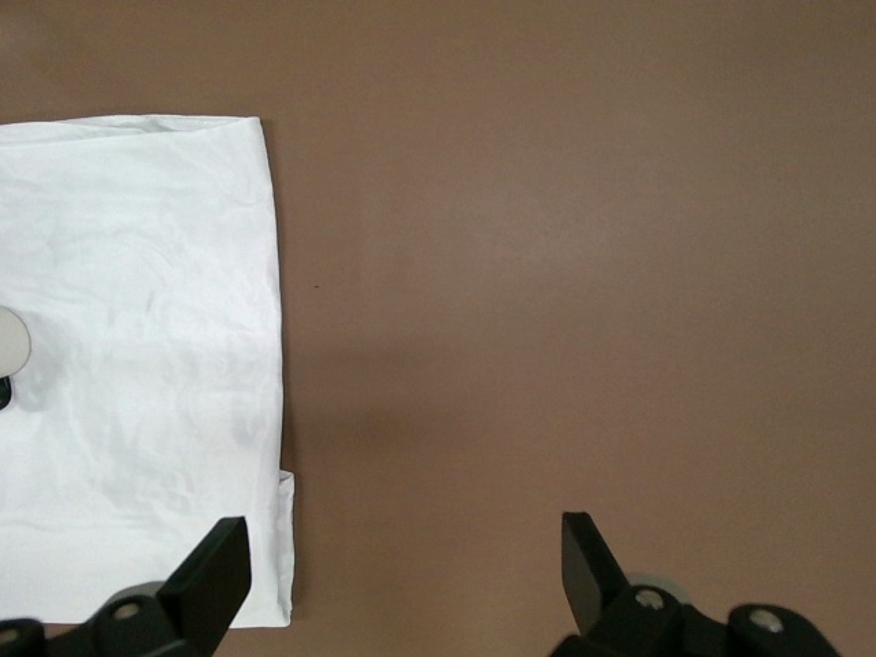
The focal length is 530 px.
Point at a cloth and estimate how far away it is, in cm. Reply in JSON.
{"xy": [138, 356], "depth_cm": 61.6}
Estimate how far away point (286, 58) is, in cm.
58.9
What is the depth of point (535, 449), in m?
0.62
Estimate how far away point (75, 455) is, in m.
0.62
